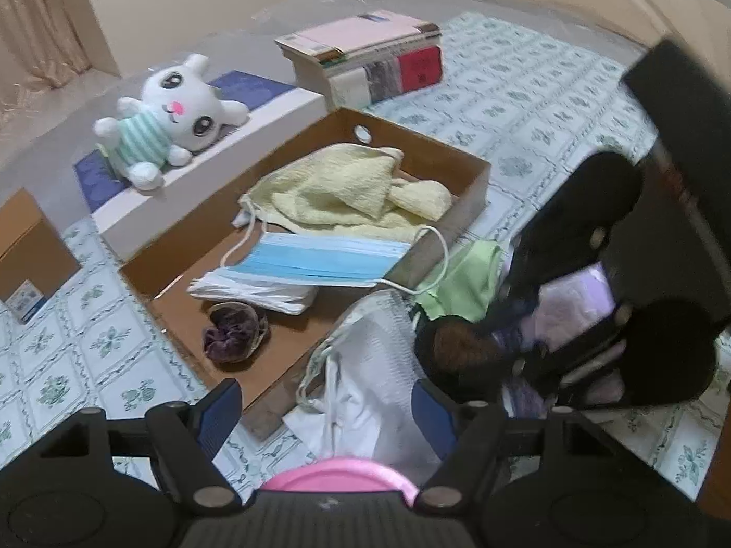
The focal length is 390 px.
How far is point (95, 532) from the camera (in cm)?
4.5
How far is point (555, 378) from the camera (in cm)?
15.5
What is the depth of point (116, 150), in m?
0.39
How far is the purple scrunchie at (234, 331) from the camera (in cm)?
34.5
